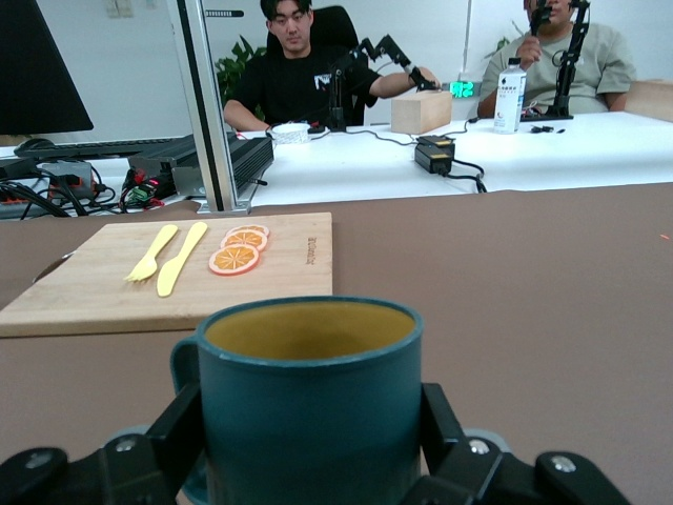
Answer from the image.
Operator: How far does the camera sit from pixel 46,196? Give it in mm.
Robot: 727
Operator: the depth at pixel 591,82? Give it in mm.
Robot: 1426
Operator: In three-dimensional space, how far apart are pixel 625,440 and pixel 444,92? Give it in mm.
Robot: 1134
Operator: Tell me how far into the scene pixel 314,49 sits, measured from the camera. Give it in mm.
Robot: 1682
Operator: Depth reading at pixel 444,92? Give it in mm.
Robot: 1207
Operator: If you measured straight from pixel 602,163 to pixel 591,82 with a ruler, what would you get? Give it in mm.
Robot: 828
